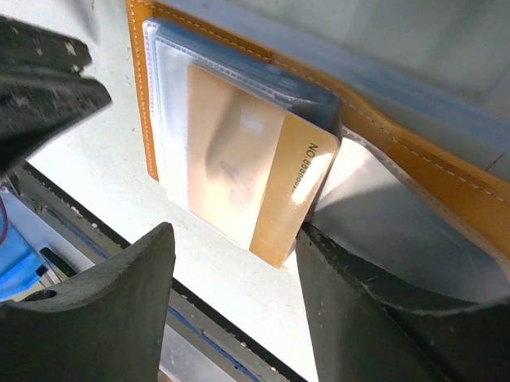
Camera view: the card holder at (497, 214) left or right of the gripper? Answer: For the card holder at (497, 214), it's right.
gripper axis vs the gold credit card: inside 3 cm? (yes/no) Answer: no
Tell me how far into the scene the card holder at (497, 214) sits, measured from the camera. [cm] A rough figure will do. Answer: The card holder at (497, 214) sits about 9 cm away.
